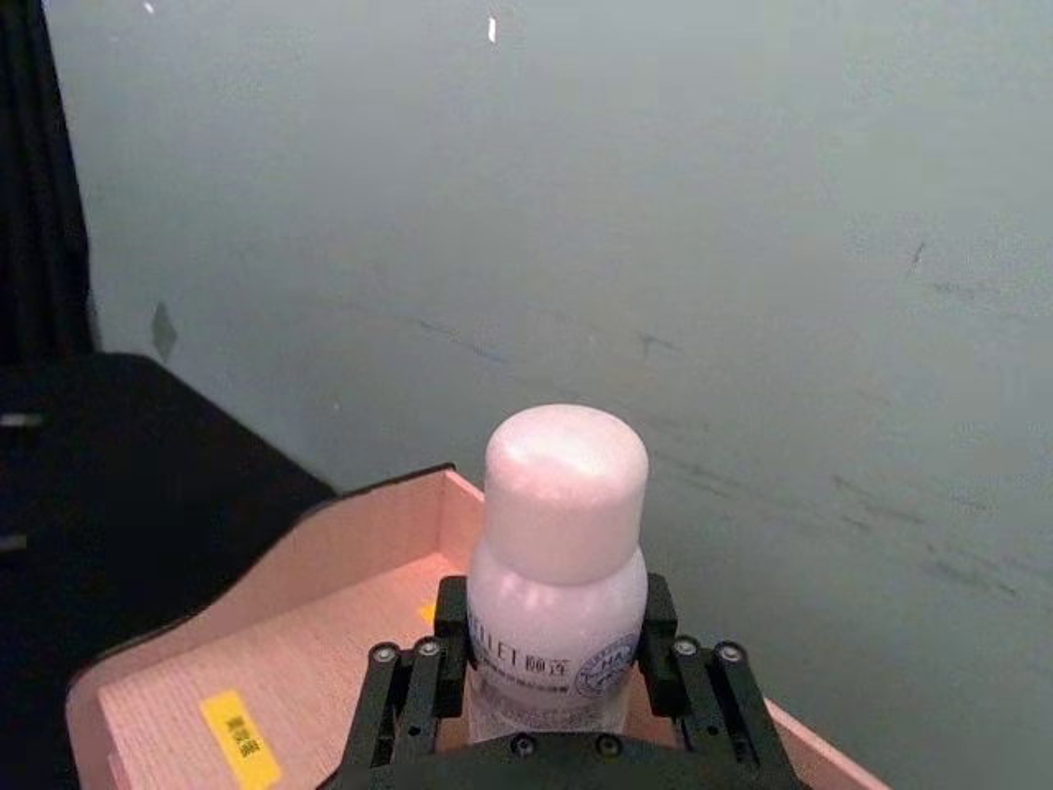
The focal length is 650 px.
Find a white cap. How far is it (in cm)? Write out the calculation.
Position in the image: (565, 464)
Endpoints: (566, 405), (566, 583)
Size in the image = 583 - 405 = 178 px
Real size: about 3.7 cm
Distance = focal length * real size / size in the image = 650 * 3.7 / 178 = 13.5 cm
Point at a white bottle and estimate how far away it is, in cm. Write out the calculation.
Position in the image: (556, 576)
Endpoints: (469, 572), (645, 575)
Size in the image = sqrt((645 - 469)^2 + (575 - 572)^2) = 176 px
Real size: about 3.8 cm
Distance = focal length * real size / size in the image = 650 * 3.8 / 176 = 14.0 cm
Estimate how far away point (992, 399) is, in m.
0.247
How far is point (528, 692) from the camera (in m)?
0.139
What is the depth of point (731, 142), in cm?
28.7
